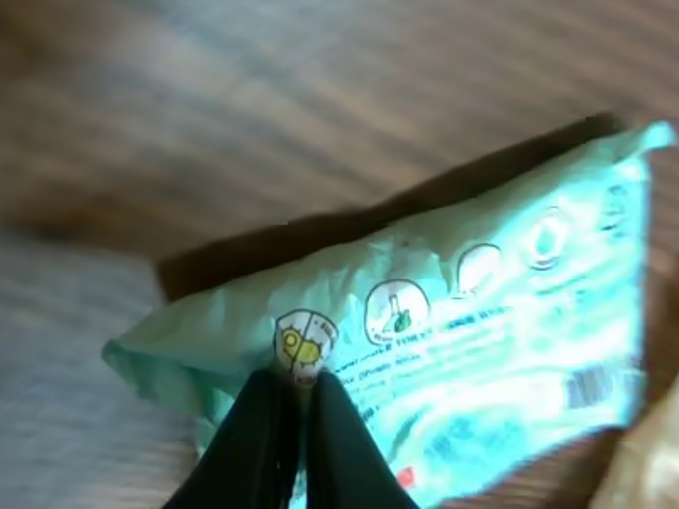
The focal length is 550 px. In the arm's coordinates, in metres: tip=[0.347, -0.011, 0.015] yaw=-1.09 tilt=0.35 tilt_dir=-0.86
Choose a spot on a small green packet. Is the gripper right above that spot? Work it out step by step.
Small green packet: at (466, 313)
Where the gripper would land: (245, 323)
Error right in the picture ≈ 0.040 m
Error up in the picture ≈ 0.007 m
Picture right, in the arm's axes = (cos(yaw), sin(yaw)) = (cos(-1.09), sin(-1.09)) = (0.462, -0.887)
Picture up, in the arm's axes = (-sin(yaw), cos(yaw)) = (0.887, 0.462)
Move = error right * picture right + error up * picture up = 0.040 * (0.462, -0.887) + 0.007 * (0.887, 0.462) = (0.025, -0.032) m
Target = tip + move = (0.347, -0.011) + (0.025, -0.032) = (0.372, -0.043) m
Distance to move = sqrt(0.025^2 + (-0.032)^2) = 0.041 m
Lined up (within 0.02 m)? 0.041 >= 0.02, so no
